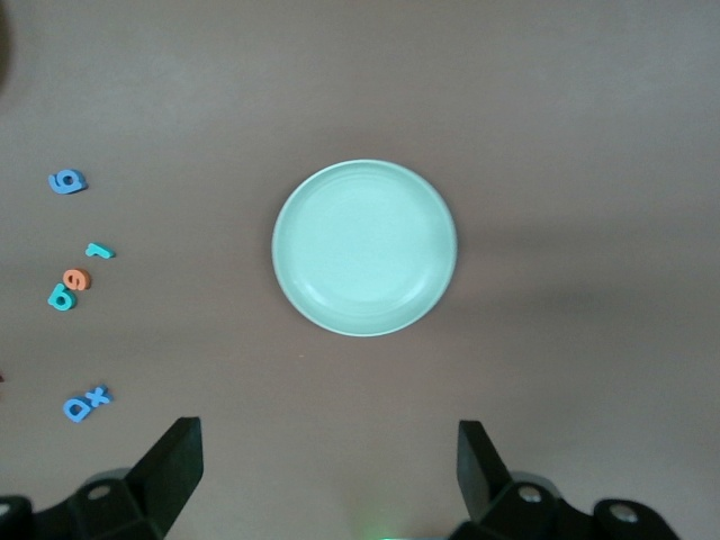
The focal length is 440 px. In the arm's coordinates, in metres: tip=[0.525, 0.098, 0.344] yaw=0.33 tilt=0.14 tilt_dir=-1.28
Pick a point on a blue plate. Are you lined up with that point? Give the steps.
Blue plate: pixel (366, 242)
Going straight down, the gripper lands at: (351, 248)
Offset right in the picture: about 0.017 m
Offset up in the picture: about 0.007 m
Picture right, in the arm's axes = (cos(yaw), sin(yaw)) = (cos(0.33), sin(0.33)) = (0.946, 0.324)
Picture up, in the arm's axes = (-sin(yaw), cos(yaw)) = (-0.324, 0.946)
Move = offset right * picture right + offset up * picture up = 0.017 * (0.946, 0.324) + 0.007 * (-0.324, 0.946) = (0.014, 0.012) m
Goal = tip + move = (0.525, 0.098) + (0.014, 0.012) = (0.539, 0.110) m
Length of the move = sqrt(0.014^2 + 0.012^2) = 0.018 m
Lined up (within 0.02 m)? 0.018 < 0.02, so yes
